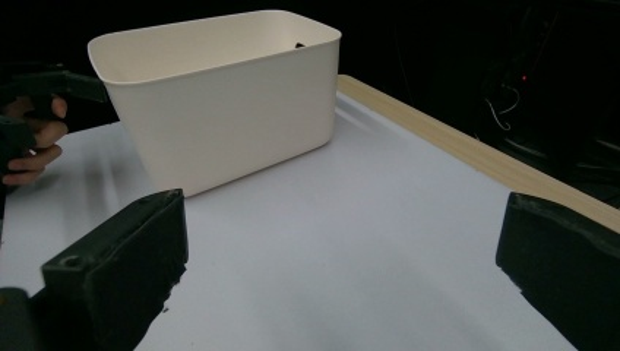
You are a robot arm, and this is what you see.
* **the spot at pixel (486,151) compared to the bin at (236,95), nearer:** The bin at (236,95).
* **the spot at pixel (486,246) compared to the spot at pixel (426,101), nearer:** The spot at pixel (486,246).
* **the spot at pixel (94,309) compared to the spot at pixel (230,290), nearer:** The spot at pixel (94,309).
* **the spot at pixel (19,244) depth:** 32.9 cm.
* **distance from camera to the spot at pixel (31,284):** 29.3 cm.
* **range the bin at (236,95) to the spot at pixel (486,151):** 35.0 cm.
